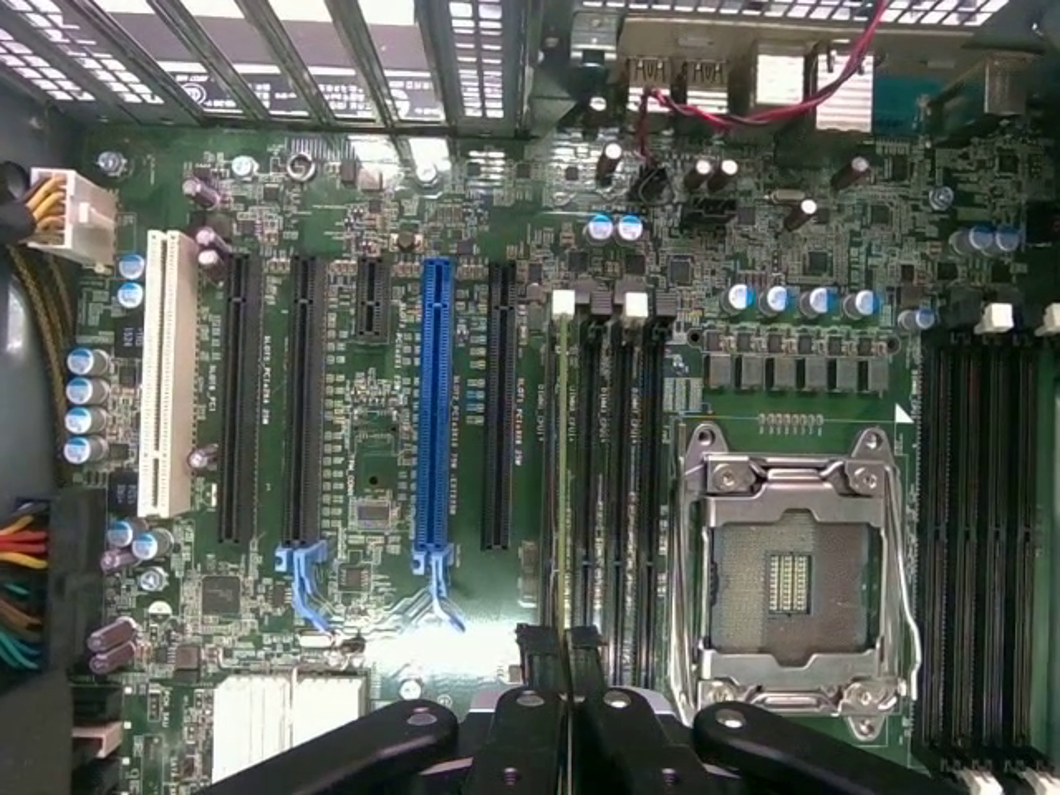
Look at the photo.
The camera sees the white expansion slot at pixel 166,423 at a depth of 20cm.
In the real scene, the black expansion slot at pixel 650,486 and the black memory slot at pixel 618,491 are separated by 1cm, point to point.
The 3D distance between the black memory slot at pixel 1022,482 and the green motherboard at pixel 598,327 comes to 15cm.
